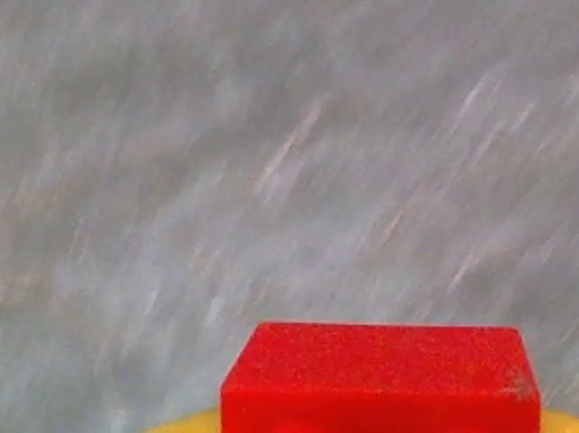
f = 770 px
What's the depth to the grey table at x=345, y=52? Measure in inches. No need to be exact. Format: JSON
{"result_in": 8}
From the viewpoint of this shot, is point x=188, y=28 under 20 inches away? Format: JSON
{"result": true}
Would you say point x=38, y=109 is behind point x=511, y=67, depth-wise, from the camera's view? Format: JSON
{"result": true}
Quick one: depth of point x=215, y=268? Measure in inches. No need to be exact. Format: JSON
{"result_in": 9}
Give me the range from the camera to point x=377, y=260. Measure in inches. No need to be exact. Format: JSON
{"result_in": 8}
